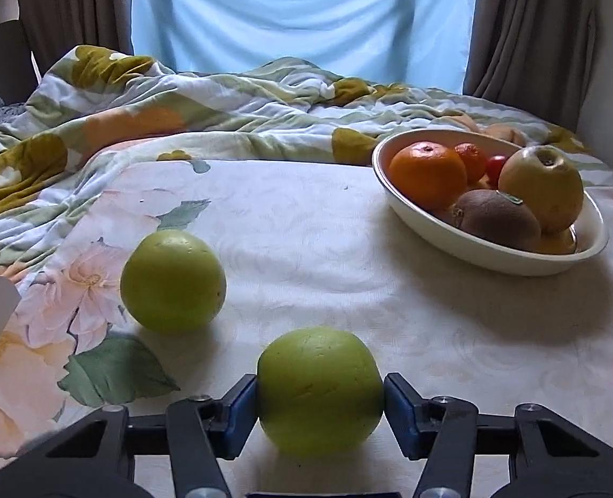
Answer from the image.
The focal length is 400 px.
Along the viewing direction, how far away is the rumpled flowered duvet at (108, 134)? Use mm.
Approx. 771 millimetres.
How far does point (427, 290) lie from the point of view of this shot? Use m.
Approx. 0.230 metres.
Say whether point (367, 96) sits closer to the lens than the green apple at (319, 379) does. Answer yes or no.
No.
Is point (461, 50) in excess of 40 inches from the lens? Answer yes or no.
Yes.
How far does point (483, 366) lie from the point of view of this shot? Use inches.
Approx. 7.4 inches.
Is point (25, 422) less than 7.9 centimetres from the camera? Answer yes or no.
No.
